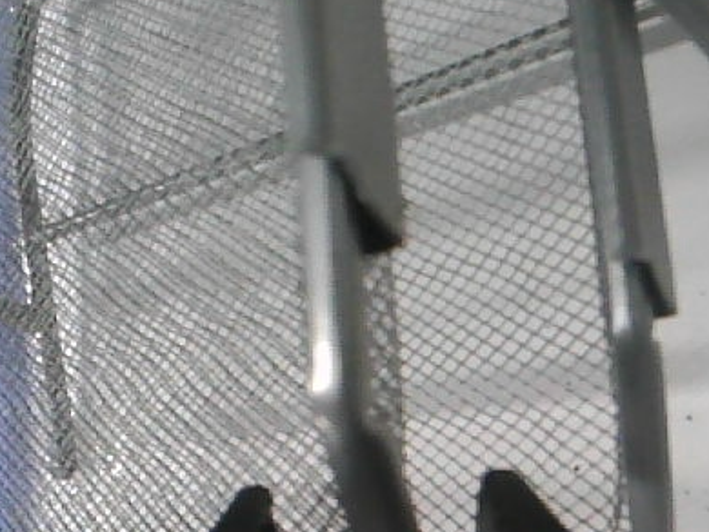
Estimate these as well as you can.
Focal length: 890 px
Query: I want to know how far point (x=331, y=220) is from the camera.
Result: 81 mm, roughly.
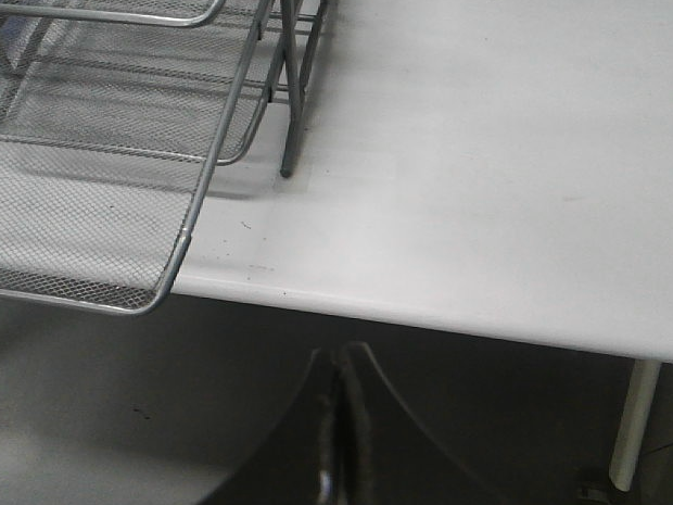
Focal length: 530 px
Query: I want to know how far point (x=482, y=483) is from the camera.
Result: 67 mm, roughly.
